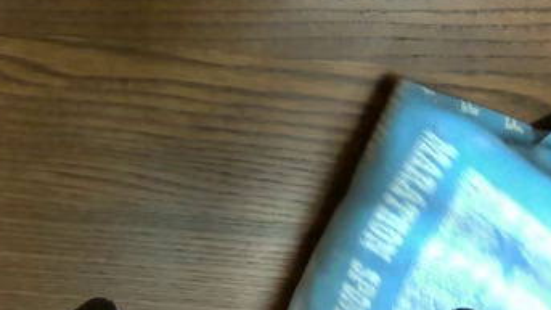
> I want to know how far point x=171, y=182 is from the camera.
Around 8.7 in.
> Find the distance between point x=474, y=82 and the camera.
Around 8.1 in.
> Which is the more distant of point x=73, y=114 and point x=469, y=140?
Point x=73, y=114.
